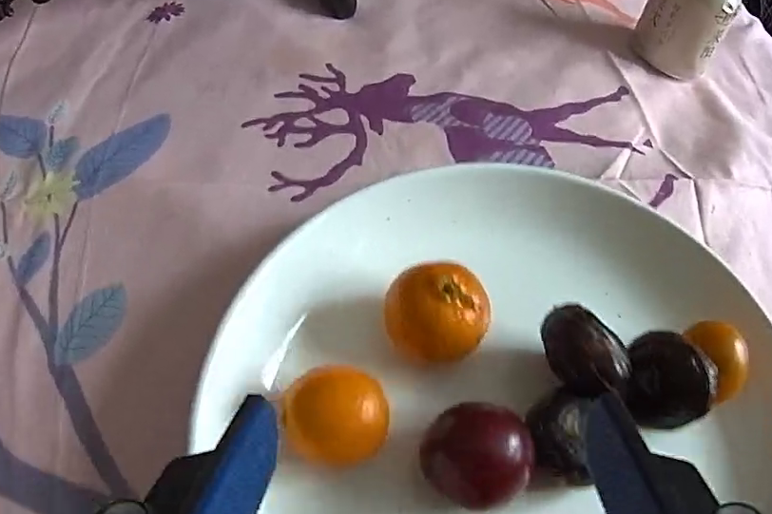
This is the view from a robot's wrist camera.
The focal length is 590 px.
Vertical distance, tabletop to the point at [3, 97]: 0.0 centimeters.
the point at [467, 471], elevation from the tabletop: 3.3 centimeters.
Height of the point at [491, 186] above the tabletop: 2.8 centimeters.
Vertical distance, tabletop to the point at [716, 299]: 2.2 centimeters.
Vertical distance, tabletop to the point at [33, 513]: 0.0 centimeters.
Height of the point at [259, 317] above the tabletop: 2.8 centimeters.
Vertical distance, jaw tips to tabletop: 9.4 centimeters.
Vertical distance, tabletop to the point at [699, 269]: 2.5 centimeters.
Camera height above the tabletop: 21.9 centimeters.
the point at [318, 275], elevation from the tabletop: 2.3 centimeters.
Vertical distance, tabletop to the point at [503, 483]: 3.1 centimeters.
